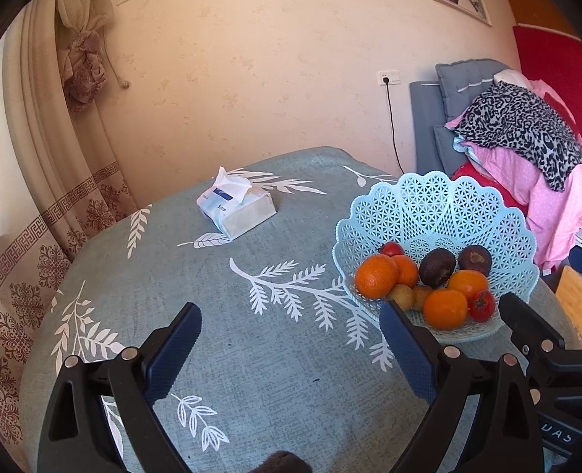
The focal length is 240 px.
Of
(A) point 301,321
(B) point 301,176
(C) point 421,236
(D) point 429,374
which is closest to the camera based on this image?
(D) point 429,374

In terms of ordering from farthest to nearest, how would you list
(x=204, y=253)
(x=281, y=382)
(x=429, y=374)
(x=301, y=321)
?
(x=204, y=253) → (x=301, y=321) → (x=281, y=382) → (x=429, y=374)

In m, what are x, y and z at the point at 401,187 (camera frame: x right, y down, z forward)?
(0.139, -0.061, 0.269)

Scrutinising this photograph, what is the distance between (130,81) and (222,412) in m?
1.25

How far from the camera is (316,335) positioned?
205 mm

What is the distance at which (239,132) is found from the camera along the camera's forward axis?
1.03 meters

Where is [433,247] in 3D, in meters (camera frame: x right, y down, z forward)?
(0.166, 0.013, 0.238)

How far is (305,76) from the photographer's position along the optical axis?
980 millimetres

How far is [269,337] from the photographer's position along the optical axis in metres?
0.21

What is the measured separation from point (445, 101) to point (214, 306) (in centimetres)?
161.5

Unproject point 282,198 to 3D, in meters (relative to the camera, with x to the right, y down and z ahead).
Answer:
(-0.014, -0.068, 0.420)

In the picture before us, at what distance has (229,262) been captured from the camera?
0.31 meters

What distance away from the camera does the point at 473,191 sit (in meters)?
0.22

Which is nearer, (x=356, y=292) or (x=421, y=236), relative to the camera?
(x=356, y=292)

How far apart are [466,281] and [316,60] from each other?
1.22 meters

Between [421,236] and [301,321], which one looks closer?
[301,321]

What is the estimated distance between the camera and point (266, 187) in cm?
47.6

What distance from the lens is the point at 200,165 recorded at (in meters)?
1.04

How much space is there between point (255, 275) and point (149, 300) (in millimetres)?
164

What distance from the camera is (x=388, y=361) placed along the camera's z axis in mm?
166

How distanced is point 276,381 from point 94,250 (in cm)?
55.0

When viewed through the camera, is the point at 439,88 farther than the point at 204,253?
Yes

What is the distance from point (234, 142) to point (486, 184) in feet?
4.42
